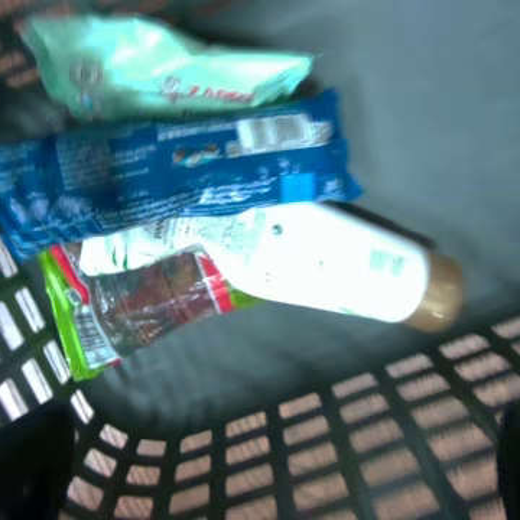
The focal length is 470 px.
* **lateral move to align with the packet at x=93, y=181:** left: 8.7 cm
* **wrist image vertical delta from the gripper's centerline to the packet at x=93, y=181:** up: 0.9 cm
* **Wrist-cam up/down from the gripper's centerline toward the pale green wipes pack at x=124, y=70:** up
